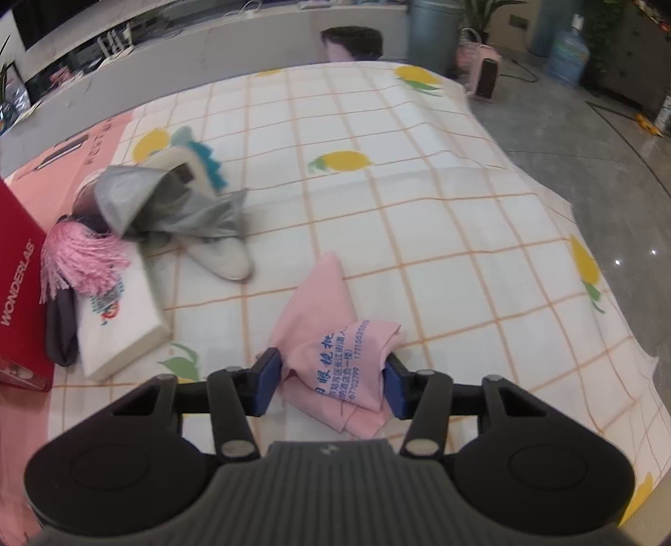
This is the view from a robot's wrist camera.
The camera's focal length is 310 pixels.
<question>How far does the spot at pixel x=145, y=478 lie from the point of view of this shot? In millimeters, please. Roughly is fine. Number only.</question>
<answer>44</answer>
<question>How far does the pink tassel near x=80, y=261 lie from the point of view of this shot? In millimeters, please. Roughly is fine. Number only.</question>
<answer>173</answer>
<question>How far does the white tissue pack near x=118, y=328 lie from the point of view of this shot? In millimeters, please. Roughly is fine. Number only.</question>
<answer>165</answer>
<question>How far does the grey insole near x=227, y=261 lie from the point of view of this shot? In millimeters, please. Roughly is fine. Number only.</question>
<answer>201</answer>
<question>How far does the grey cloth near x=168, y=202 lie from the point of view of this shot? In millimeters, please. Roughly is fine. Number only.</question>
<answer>195</answer>
